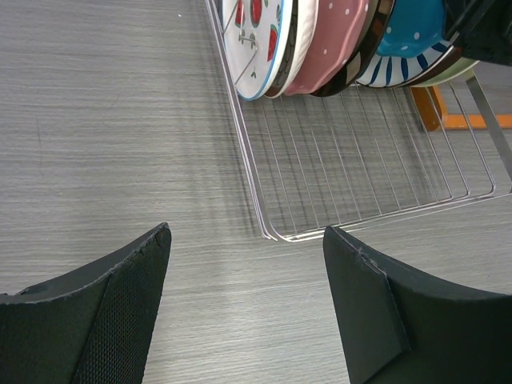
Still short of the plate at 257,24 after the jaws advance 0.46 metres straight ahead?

Nope

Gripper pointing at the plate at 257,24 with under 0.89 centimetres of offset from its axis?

Nope

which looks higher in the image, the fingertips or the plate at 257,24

The plate at 257,24

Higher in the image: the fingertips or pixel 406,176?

Pixel 406,176

